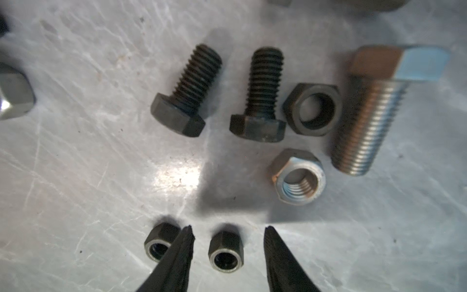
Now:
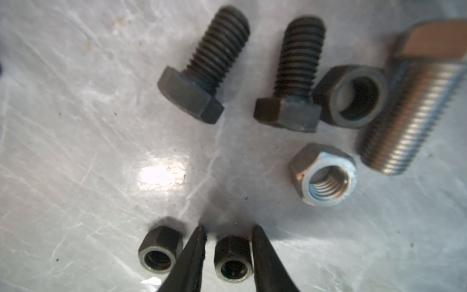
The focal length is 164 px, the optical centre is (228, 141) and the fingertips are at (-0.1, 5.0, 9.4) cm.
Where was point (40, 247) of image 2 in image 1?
[67, 241]
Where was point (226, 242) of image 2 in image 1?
[219, 237]
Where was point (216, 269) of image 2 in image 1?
[210, 261]
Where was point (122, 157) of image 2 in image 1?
[129, 164]
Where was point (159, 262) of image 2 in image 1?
[162, 254]
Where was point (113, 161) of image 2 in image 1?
[121, 168]
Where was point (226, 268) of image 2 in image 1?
[219, 259]
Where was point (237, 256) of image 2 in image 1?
[228, 249]
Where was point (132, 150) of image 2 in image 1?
[136, 158]
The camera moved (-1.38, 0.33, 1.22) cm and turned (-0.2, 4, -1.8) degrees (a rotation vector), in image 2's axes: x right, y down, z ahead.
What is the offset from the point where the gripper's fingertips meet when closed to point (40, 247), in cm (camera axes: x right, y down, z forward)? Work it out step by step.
Same point in image 1: (67, 241)
Lens distortion: small
With the camera's turn undone = (67, 241) rotated by (0.2, -4, 1.8) degrees = (40, 242)
Disparity in y = 242 - 247 = -5 px, too small to triangulate
Depth by eye ≈ 10.3 cm
Right of the camera ≈ -11.9 cm
Down from the camera ≈ 6.3 cm
From the fingertips = (right, down, depth) - fingertips = (-11.9, 6.3, 10.3) - (-0.1, 5.0, 9.4) = (-11.8, 1.3, 0.9) cm
Is that point where the fingertips would close? no
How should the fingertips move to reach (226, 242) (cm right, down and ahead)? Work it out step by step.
Same point in image 1: (219, 237)
Lens distortion: small
With the camera's turn undone = (219, 237) rotated by (0.2, -4, 1.8) degrees = (204, 236)
Disparity in x = 204 - 226 = -22 px
Pixels from centre = 204 - 228 = -24 px
Depth = (focal length · move right - pixels from centre · move ahead) / disparity = (164 · (-1.38) - (-24) · 1.22) / (-22) = (-226.32 - (-29.28)) / (-22) = -197.04 / (-22) = 9.0 cm
Right of the camera ≈ -0.1 cm
Down from the camera ≈ 5.2 cm
From the fingertips = (right, down, depth) - fingertips = (-0.1, 5.2, 9.0) - (-0.1, 5.0, 9.4) = (0.0, 0.2, -0.4) cm
Is that point where the fingertips would close? yes
